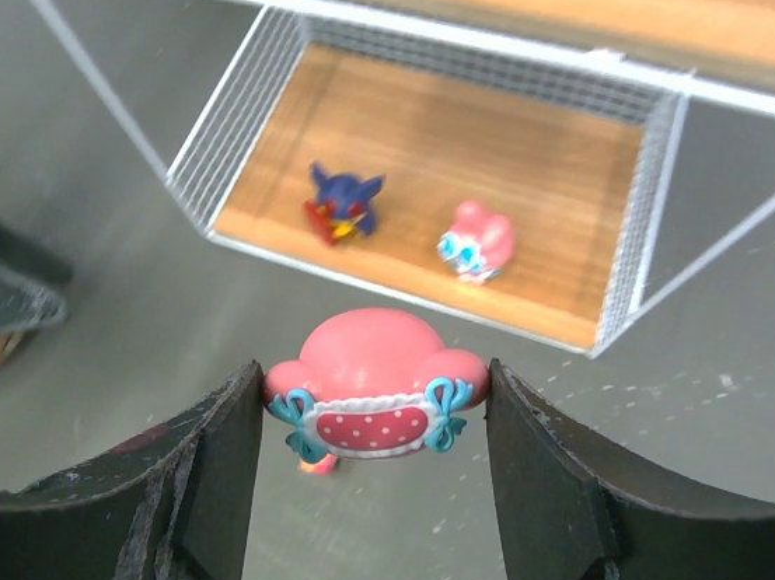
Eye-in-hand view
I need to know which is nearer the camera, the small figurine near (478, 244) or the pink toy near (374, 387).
pink toy

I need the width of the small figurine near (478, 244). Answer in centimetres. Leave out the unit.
4.4

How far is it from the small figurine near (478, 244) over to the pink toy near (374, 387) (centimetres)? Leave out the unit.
22.5

